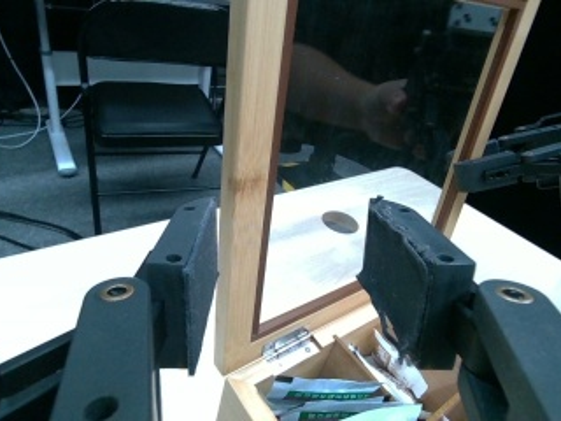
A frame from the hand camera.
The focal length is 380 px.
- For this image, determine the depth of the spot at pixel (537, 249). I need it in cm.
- around 55 cm
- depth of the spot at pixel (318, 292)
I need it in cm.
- around 26 cm
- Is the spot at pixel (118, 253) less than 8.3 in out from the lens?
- no
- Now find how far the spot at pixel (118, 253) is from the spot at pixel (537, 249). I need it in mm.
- around 552 mm
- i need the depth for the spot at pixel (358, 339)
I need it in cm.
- around 28 cm
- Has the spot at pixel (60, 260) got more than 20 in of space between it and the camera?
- no
